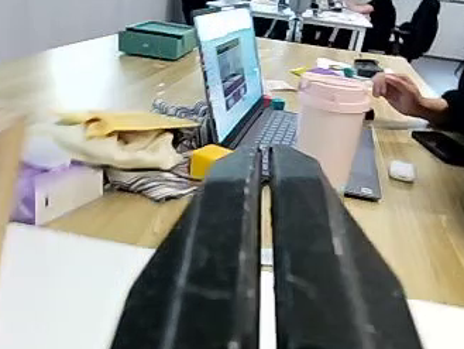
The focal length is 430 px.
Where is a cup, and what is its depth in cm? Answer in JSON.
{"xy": [336, 102], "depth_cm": 50.1}
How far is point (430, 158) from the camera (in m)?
0.819
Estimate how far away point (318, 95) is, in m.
0.507
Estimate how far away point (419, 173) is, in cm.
74.5
